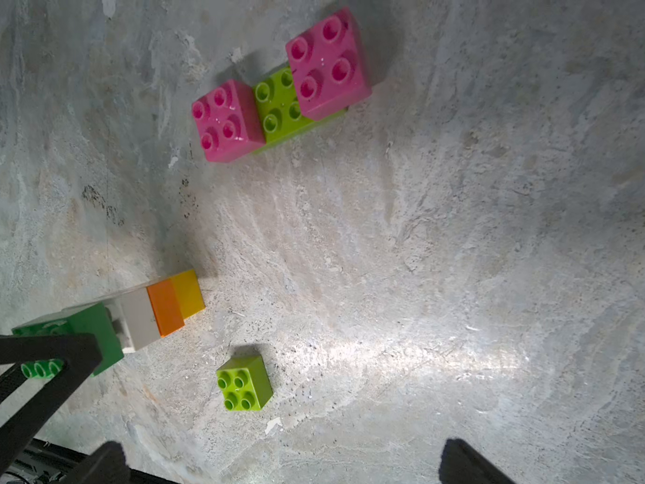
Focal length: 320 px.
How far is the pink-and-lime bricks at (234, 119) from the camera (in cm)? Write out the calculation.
Actual size ≈ 3.6 cm
Edge pixels: (198, 129), (257, 113)
Apparent size = √((257 - 198)² + (129 - 113)²) = 61 px
Depth = focal length · actual size / apparent size = 320 · 3.6 / 61 = 18.9 cm
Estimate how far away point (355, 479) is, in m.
0.23
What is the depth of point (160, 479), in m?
0.36
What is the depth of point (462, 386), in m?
0.18
